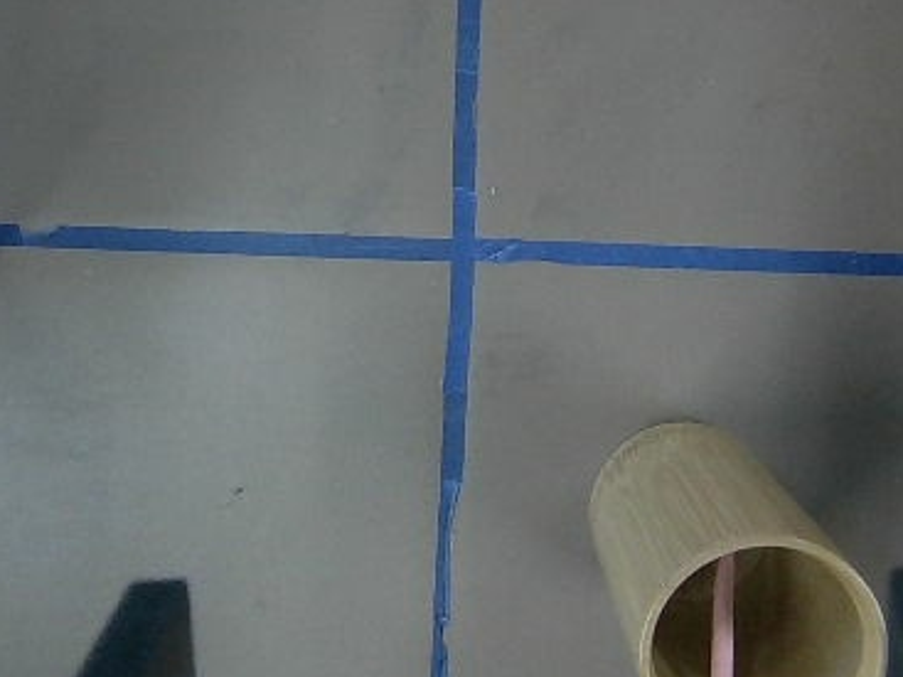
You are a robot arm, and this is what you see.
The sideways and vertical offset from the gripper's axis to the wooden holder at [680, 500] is 7.2 centimetres to the right and 8.4 centimetres down.
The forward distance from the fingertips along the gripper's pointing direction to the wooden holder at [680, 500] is 24.9 centimetres.
